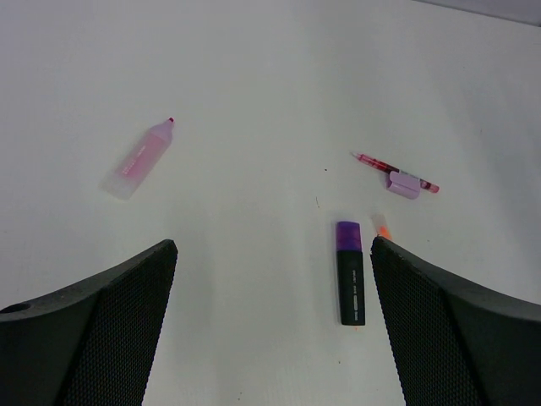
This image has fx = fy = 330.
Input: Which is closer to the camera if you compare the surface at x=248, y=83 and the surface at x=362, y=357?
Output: The surface at x=362, y=357
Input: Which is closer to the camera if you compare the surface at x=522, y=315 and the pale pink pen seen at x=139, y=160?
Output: The surface at x=522, y=315
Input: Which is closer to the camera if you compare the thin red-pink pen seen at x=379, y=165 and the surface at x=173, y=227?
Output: The surface at x=173, y=227
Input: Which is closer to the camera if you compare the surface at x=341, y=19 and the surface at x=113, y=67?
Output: The surface at x=113, y=67
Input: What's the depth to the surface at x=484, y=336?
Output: 2.7 inches
